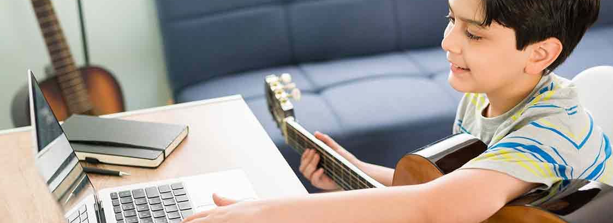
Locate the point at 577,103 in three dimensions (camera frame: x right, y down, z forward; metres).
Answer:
(0.39, -0.01, 1.19)

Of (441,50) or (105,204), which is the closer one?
(105,204)

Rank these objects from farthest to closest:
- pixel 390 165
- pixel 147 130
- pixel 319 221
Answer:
pixel 390 165 → pixel 147 130 → pixel 319 221

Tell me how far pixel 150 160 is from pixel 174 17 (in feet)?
4.28

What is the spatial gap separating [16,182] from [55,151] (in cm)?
40

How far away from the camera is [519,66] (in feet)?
3.95

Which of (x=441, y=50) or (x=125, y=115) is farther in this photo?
(x=441, y=50)

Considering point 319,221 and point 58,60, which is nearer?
point 319,221

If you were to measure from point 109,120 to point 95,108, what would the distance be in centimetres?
107

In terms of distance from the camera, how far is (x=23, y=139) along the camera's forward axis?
1.41m

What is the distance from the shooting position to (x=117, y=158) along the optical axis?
1296 millimetres

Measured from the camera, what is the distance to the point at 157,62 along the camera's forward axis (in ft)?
9.29

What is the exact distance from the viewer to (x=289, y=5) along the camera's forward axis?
8.67ft

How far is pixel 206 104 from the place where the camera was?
1554mm

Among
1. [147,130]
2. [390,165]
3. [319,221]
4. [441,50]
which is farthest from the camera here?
[441,50]

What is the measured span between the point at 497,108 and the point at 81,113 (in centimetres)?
152

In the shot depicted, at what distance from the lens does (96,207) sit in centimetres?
106

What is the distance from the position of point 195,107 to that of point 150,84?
1.36 m

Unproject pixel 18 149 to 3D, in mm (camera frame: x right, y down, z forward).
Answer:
(-511, 67, 1376)

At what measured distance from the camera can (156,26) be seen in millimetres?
2770

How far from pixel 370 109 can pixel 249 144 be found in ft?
3.05

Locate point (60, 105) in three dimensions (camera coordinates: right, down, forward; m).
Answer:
(-0.75, -0.02, 2.36)

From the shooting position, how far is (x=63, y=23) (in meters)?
2.62
